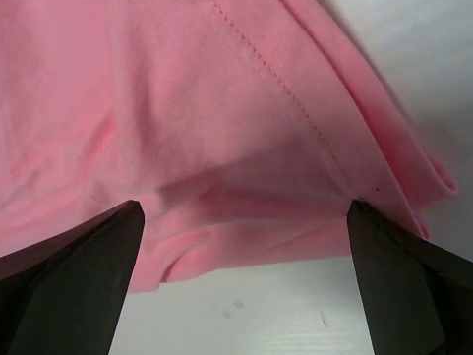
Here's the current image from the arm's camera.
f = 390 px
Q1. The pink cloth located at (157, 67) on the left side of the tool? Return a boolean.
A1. true

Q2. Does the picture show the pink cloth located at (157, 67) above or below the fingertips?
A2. In the picture, the pink cloth located at (157, 67) is above the fingertips.

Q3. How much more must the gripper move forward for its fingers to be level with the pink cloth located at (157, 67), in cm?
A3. 3.8 cm along the approach axis.

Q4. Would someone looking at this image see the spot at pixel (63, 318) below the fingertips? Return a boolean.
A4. True.

